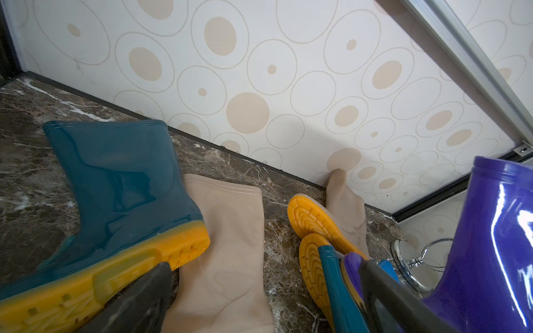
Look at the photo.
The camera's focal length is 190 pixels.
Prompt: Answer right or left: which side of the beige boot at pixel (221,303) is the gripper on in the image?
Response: right

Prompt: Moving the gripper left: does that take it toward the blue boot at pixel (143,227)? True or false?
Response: true

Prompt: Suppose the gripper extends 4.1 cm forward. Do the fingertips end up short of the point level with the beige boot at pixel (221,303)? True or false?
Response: true

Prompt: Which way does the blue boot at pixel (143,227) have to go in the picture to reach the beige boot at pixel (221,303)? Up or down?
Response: down

